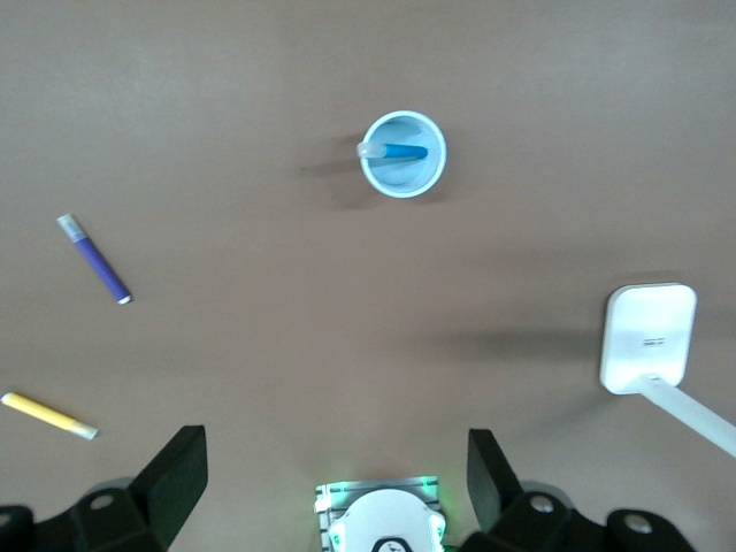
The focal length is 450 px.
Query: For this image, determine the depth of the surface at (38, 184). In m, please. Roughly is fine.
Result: 0.56 meters
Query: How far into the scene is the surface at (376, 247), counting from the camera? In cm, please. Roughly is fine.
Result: 60 centimeters
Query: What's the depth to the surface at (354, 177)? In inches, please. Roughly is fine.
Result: 23 inches
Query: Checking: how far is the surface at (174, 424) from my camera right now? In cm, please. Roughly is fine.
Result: 66 centimeters
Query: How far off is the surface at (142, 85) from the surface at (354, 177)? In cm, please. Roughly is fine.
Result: 28 centimeters
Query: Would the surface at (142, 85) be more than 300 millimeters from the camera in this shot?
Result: yep
